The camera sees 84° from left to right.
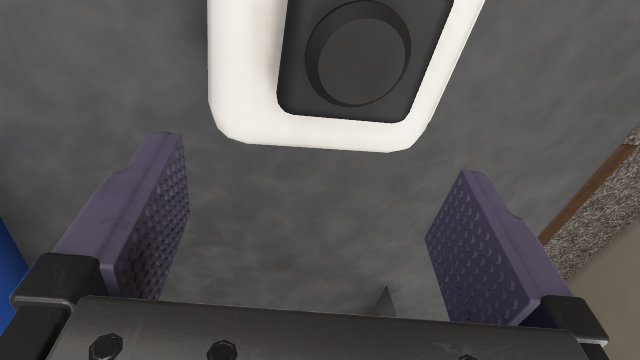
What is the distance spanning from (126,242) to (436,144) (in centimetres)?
43.7

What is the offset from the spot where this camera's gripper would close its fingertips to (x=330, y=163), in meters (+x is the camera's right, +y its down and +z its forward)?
(0.014, -0.026, 0.327)

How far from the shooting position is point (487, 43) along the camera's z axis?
1.250ft

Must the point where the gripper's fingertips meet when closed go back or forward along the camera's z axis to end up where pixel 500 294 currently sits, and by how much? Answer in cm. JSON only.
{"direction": "back", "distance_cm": 3.6}

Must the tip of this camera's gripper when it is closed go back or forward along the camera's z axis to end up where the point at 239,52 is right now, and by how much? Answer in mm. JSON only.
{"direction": "forward", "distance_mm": 87}

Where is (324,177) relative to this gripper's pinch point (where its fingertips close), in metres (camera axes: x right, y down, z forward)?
(0.006, -0.008, 0.341)

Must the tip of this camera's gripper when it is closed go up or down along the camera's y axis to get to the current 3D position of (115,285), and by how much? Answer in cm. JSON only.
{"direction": "down", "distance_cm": 1.8}

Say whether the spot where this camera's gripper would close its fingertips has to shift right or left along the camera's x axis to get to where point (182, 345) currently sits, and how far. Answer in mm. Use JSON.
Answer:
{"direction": "left", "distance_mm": 22}

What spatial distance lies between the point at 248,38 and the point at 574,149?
51.3cm

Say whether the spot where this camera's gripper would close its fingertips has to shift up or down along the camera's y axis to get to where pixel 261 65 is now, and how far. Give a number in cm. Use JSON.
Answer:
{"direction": "up", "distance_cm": 7.7}

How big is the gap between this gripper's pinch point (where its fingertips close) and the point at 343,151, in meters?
0.321

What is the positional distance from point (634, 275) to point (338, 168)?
255.9 cm

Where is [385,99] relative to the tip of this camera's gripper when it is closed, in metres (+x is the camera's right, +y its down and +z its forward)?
(0.041, -0.055, 0.089)

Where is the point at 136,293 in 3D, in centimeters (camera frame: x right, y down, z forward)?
(-4.6, 2.9, 8.9)

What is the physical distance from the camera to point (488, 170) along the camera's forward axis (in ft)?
1.689

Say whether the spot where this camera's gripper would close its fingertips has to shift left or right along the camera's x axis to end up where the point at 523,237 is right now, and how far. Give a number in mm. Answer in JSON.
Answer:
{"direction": "right", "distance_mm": 58}

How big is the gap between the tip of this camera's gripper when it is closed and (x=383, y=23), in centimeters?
10.1

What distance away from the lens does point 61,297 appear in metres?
0.065

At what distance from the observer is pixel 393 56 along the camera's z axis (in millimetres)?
191

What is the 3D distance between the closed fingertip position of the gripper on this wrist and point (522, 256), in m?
0.067
